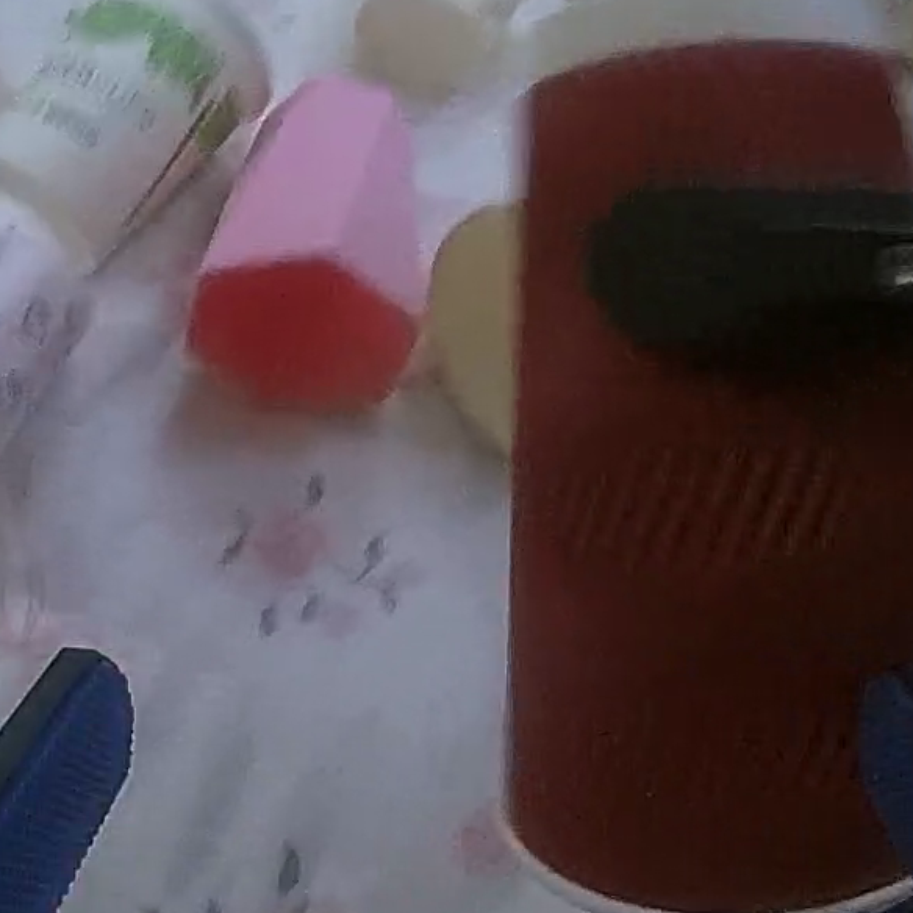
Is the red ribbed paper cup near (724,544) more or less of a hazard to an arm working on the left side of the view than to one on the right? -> less
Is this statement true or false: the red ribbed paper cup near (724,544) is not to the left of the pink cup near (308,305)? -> true
